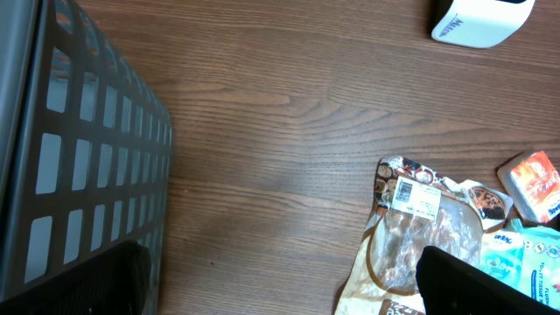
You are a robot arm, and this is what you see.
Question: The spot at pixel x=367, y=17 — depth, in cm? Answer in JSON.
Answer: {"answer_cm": 37.5}

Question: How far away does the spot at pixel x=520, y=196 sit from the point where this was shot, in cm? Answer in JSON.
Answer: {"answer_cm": 34.5}

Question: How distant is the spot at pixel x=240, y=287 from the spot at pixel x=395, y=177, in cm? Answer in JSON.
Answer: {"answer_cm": 23.3}

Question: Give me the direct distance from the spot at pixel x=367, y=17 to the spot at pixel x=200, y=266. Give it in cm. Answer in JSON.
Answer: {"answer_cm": 38.6}

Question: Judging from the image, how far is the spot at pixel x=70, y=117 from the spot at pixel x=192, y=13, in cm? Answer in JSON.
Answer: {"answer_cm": 29.6}

